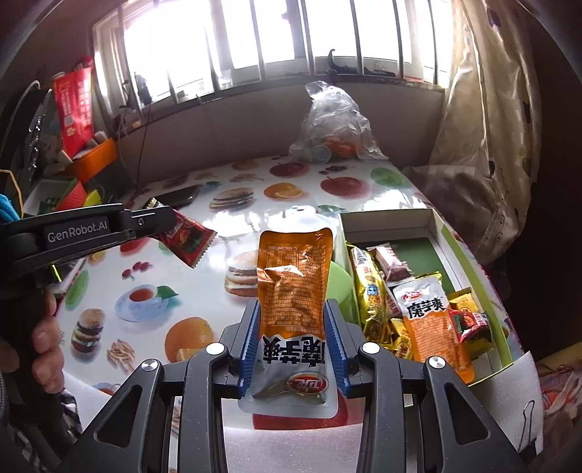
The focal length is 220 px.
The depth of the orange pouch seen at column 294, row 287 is 13.0 cm.
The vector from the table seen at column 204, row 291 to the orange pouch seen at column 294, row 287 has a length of 18.1 cm.
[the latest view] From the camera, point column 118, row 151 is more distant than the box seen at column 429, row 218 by 24.9 cm.
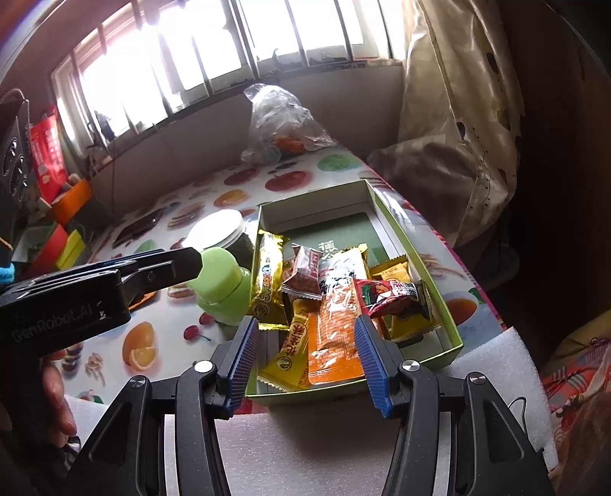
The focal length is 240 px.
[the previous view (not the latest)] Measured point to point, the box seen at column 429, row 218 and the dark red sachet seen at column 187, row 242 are 31.5 cm apart.
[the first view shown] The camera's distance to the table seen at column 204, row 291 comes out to 26.8 cm.
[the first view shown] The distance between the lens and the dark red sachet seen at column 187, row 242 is 16.0 cm.
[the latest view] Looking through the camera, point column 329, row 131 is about 61.5 cm away.
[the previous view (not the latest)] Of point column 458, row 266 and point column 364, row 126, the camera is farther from point column 364, row 126.
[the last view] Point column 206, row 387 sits 6.9 cm from the camera.
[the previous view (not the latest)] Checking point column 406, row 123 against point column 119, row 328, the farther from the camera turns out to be point column 406, row 123.
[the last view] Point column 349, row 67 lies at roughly 49.8 cm from the camera.
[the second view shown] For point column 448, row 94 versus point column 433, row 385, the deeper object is point column 448, row 94.
